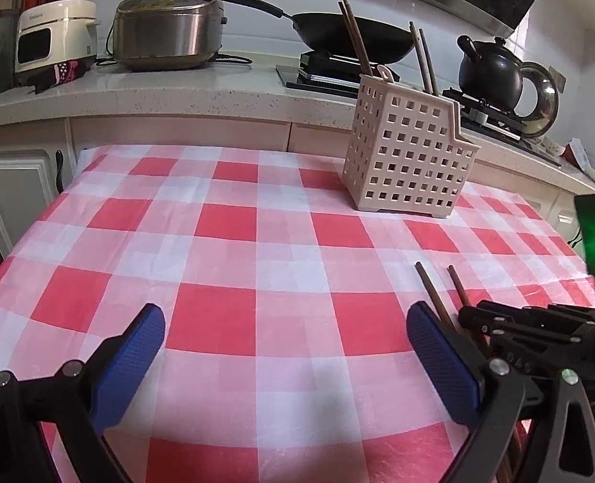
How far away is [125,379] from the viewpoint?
3.04 inches

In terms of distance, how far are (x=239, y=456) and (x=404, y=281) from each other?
0.633 ft

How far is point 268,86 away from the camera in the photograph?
417 millimetres

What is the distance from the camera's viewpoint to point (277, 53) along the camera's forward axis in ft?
2.69

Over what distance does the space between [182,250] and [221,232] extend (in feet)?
0.14

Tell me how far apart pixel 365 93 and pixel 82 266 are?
0.33m

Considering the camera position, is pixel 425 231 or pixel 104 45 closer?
pixel 425 231

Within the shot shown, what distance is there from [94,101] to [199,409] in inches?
17.19

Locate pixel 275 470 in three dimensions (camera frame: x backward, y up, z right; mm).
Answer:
(-115, -115, -10)

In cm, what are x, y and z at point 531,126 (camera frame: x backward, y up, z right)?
(-77.3, 40.5, 87.5)

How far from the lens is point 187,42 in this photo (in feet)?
1.59

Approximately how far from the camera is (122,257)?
21.1cm

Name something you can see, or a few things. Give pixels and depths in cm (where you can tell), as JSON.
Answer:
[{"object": "counter", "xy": [191, 91], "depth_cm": 34.9}, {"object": "steel rice cooker", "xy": [167, 29], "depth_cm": 44.1}, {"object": "black wok", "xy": [325, 34], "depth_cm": 50.9}, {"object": "white appliance", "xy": [52, 34]}, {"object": "black kettle", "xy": [490, 68], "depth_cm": 57.6}]

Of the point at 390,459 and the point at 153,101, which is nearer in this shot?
the point at 390,459

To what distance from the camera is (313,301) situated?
0.703 ft

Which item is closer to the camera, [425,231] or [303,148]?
[425,231]

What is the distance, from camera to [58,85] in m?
0.39

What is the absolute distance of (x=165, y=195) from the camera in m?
0.29
